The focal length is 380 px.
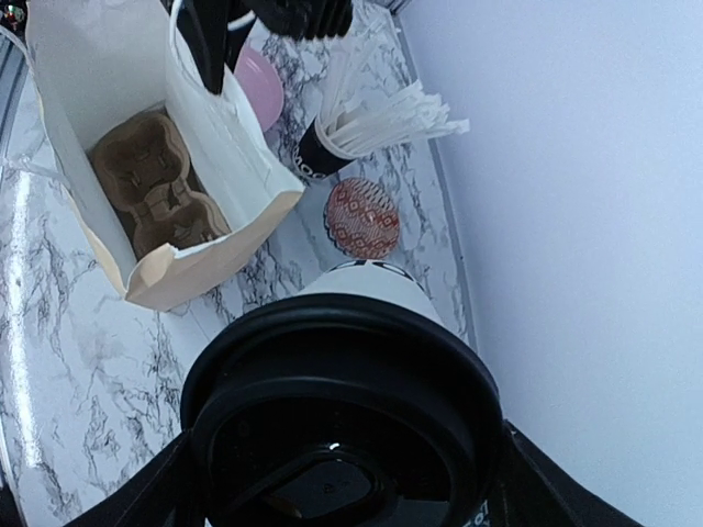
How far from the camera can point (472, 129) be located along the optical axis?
2.175ft

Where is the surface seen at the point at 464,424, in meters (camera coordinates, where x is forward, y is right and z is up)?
(0.076, 0.027, -0.036)

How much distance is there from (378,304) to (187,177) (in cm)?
36.6

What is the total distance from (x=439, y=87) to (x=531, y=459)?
0.791 meters

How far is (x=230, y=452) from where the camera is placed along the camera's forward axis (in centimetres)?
7.8

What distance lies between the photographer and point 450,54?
690 mm

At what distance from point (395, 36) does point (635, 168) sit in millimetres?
593

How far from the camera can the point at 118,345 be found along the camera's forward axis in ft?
1.187

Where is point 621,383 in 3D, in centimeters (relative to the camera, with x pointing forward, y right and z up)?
(43.0, 40.7, -17.9)

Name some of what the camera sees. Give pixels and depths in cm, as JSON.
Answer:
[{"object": "black-lidded white paper cup", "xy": [341, 406], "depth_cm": 7.3}]

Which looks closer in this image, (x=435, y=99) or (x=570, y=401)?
(x=435, y=99)

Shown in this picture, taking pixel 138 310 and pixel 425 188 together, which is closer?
pixel 138 310

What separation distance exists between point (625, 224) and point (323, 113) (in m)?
0.444

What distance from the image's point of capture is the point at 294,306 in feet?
0.269

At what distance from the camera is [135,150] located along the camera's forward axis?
0.389 m

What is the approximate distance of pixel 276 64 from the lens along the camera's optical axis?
0.564 metres

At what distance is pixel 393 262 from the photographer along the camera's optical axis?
1.938 ft

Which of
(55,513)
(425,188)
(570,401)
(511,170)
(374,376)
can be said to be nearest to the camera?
(374,376)
